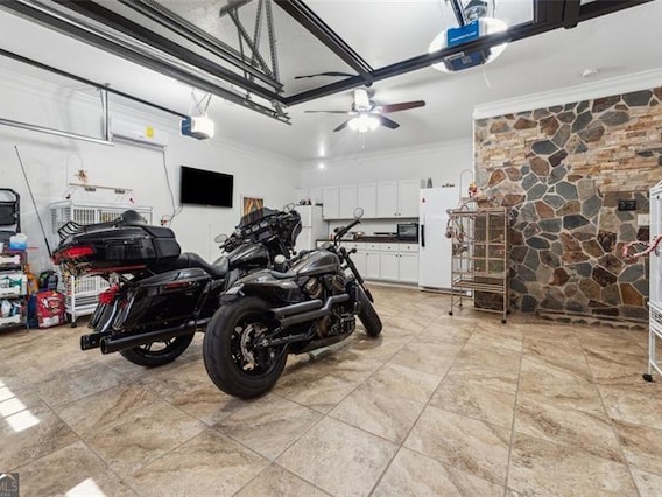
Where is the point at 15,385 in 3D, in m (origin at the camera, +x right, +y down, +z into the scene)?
(-2.14, 0.93, 1.97)

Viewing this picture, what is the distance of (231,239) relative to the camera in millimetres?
2538

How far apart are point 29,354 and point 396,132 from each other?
5.63 metres

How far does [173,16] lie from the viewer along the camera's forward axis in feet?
5.91

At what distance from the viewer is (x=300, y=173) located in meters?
7.72

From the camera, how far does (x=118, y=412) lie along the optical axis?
1686 millimetres

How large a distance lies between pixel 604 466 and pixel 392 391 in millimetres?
1002

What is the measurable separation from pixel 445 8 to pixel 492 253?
9.60 feet

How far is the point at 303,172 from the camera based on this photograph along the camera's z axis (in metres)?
7.76

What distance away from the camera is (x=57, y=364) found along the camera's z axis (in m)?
2.32

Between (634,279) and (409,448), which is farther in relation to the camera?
(634,279)

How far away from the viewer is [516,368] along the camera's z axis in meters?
2.36

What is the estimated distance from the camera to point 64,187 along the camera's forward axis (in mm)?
3615

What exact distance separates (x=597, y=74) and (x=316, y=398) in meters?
4.42

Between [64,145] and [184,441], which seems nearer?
[184,441]

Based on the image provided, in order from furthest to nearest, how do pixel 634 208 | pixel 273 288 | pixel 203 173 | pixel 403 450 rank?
pixel 203 173
pixel 634 208
pixel 273 288
pixel 403 450

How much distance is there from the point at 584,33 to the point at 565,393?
9.71 ft

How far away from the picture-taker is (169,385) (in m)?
2.01

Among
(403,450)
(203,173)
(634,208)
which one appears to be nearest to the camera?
(403,450)

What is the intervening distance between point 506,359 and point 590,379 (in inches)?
20.0

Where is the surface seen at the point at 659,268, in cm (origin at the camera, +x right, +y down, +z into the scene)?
(215, 14, 207)

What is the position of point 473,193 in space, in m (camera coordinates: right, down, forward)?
(1.95, -0.76, 4.23)

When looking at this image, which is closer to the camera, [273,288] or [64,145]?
[273,288]
